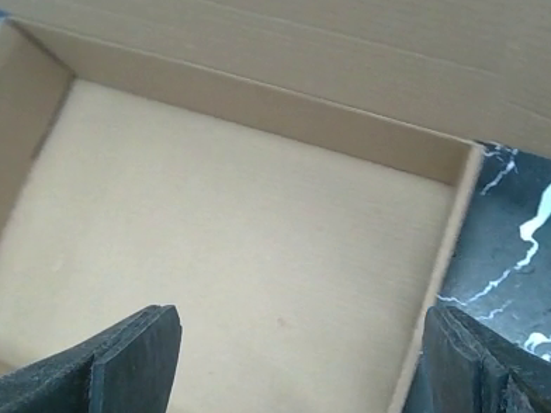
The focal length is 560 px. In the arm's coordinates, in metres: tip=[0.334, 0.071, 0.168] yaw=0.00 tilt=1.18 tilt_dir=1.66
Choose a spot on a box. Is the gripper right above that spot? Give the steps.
Box: pixel (224, 113)
Where the gripper would land: (368, 368)
Error right in the picture ~ -0.081 m
Error up in the picture ~ 0.152 m
Picture right, in the arm's axes = (cos(yaw), sin(yaw)) = (cos(0.00), sin(0.00)) = (1.000, 0.000)
Picture up, in the arm's axes = (-sin(yaw), cos(yaw)) = (0.000, 1.000)
Move = error right * picture right + error up * picture up = -0.081 * (1.000, 0.000) + 0.152 * (0.000, 1.000) = (-0.081, 0.152) m
New position = tip + move = (0.334, 0.071) + (-0.081, 0.152) = (0.253, 0.223) m
Length of the move = sqrt((-0.081)**2 + 0.152**2) = 0.172 m
Lined up (within 0.02 m)? 0.172 >= 0.02, so no
